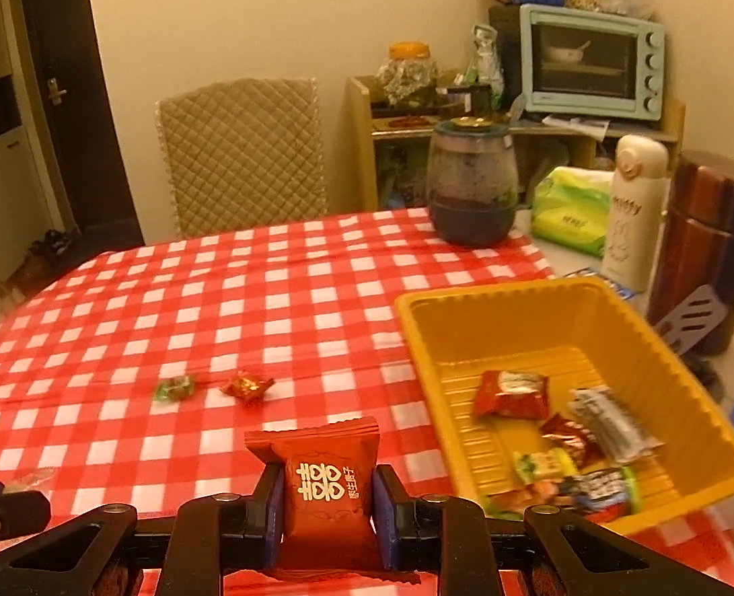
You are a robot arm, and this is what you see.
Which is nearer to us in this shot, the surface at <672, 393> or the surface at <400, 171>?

the surface at <672, 393>

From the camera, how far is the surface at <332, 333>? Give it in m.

around 0.52m

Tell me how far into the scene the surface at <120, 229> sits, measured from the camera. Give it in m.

around 2.98m

